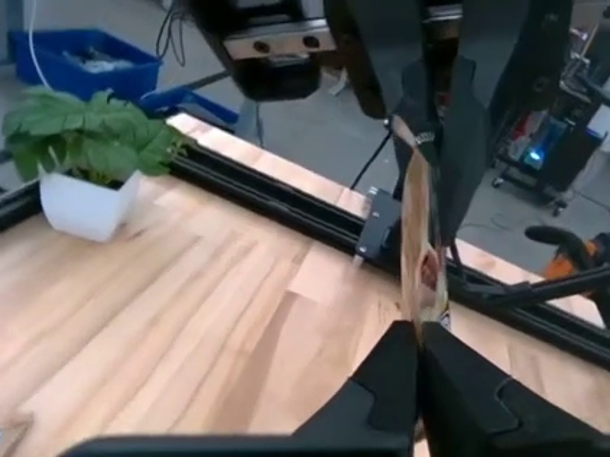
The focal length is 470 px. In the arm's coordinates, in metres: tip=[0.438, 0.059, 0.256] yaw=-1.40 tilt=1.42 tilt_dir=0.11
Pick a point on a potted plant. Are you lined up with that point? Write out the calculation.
Potted plant: pixel (84, 145)
Going straight down, the gripper lands: below the picture
Gap right in the picture ≈ -0.222 m
Gap up in the picture ≈ 0.300 m
Picture right, in the arm's axes = (cos(yaw), sin(yaw)) = (cos(-1.40), sin(-1.40)) = (0.170, -0.985)
Picture up, in the arm's axes = (-sin(yaw), cos(yaw)) = (0.985, 0.170)
Move = gap right * picture right + gap up * picture up = -0.222 * (0.170, -0.985) + 0.300 * (0.985, 0.170) = (0.258, 0.270) m
New position = tip + move = (0.438, 0.059) + (0.258, 0.270) = (0.696, 0.329) m
Length of the move = sqrt(0.258^2 + 0.270^2) = 0.373 m
Lined up (within 0.02 m)? 0.373 >= 0.02, so no
